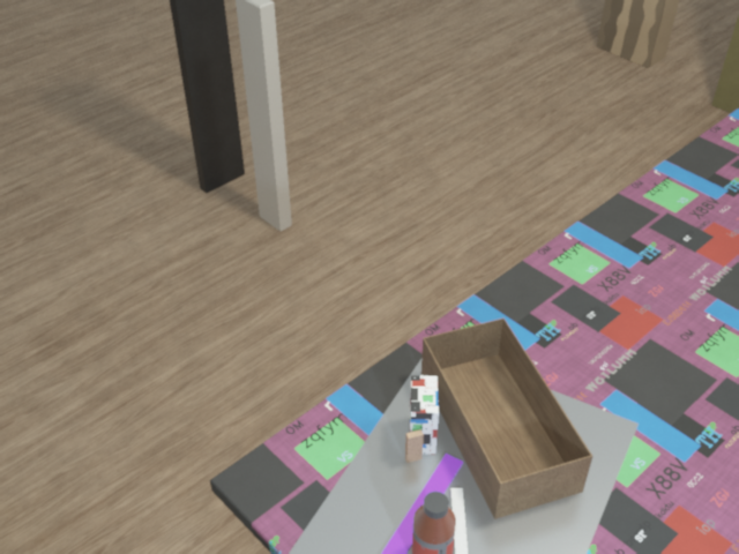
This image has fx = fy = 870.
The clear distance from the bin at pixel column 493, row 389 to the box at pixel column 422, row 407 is 0.5 inches.
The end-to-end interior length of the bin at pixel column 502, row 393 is 10.5 inches.
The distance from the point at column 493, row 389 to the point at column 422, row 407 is 7.3 inches.
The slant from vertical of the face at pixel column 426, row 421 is 0 degrees.
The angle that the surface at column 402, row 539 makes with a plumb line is 90 degrees.
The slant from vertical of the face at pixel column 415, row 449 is 0 degrees.
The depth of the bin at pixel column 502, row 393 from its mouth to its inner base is 3.1 inches.
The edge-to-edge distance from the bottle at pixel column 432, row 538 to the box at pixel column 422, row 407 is 5.3 inches.
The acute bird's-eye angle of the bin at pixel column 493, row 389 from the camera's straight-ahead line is 19 degrees.
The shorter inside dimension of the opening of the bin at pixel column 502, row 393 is 5.0 inches.
